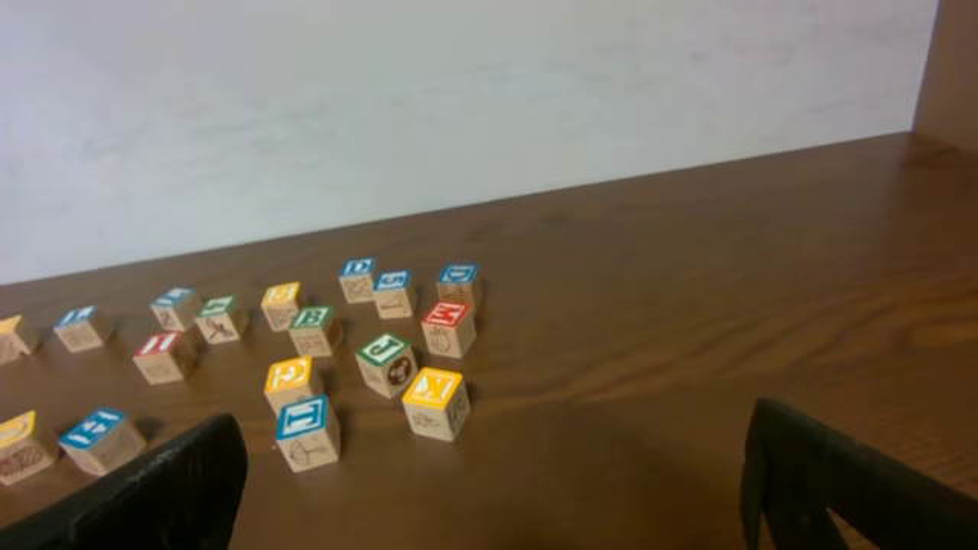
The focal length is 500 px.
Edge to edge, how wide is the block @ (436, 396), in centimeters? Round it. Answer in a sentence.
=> I'd say 4 centimeters.
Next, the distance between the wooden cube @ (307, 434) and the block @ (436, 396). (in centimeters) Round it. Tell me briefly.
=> Looks like 8 centimeters.
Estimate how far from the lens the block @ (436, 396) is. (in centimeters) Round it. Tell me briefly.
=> 30 centimeters, roughly.
